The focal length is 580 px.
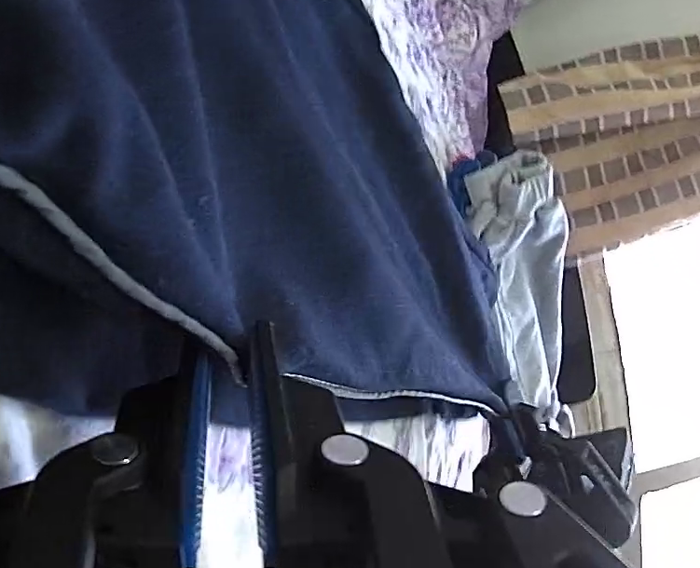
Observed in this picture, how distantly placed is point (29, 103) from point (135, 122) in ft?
0.080

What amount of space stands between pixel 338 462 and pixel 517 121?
952 millimetres

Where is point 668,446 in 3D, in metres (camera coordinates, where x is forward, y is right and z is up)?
(1.075, 0.706, -0.369)

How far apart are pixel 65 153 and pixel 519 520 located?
9.5cm

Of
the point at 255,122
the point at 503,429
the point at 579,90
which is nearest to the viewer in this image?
the point at 255,122

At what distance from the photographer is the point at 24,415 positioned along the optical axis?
0.310 feet

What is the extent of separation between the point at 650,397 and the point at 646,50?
0.694m

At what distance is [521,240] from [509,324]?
4.05 inches

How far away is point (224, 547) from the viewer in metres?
0.153

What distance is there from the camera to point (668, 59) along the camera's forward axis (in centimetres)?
89.2

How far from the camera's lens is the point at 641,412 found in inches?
43.71

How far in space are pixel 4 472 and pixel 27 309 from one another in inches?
1.27

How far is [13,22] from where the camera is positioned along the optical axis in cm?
8.1

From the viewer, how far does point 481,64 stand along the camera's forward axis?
996 millimetres

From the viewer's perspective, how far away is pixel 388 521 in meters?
0.072

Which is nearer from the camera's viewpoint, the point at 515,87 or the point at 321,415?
the point at 321,415

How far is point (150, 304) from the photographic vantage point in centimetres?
10.7

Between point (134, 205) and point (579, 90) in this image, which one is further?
point (579, 90)

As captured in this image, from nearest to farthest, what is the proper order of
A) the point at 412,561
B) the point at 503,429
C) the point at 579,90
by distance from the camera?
1. the point at 412,561
2. the point at 503,429
3. the point at 579,90

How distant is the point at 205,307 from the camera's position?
0.116 metres

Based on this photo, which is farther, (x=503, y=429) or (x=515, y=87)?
(x=515, y=87)

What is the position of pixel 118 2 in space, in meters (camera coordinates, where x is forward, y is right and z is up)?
(0.114, -0.052, 0.066)

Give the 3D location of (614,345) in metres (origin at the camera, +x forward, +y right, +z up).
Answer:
(1.141, 0.576, -0.148)
